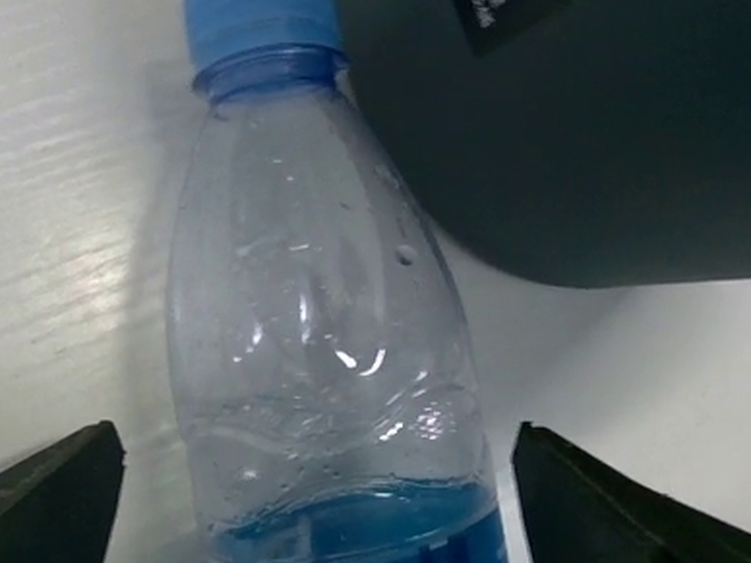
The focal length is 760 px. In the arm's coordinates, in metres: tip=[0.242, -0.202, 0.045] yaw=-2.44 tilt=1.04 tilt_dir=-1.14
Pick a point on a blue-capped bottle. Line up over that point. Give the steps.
Blue-capped bottle: at (326, 391)
Going straight down, the gripper lands at: (313, 443)
Error right in the picture ≈ -0.003 m
Error up in the picture ≈ 0.010 m
Picture right, in the arm's axes = (cos(yaw), sin(yaw)) = (cos(-2.44), sin(-2.44)) = (-0.764, -0.645)
Picture up, in the arm's axes = (-sin(yaw), cos(yaw)) = (0.645, -0.764)
Move = error right × picture right + error up × picture up = -0.003 × (-0.764, -0.645) + 0.010 × (0.645, -0.764) = (0.009, -0.006) m
New position = tip + move = (0.242, -0.202) + (0.009, -0.006) = (0.251, -0.208) m
Distance to move = √(0.009² + (-0.006)²) = 0.011 m
Lined up already (within 0.02 m)? 0.011 < 0.02, so yes
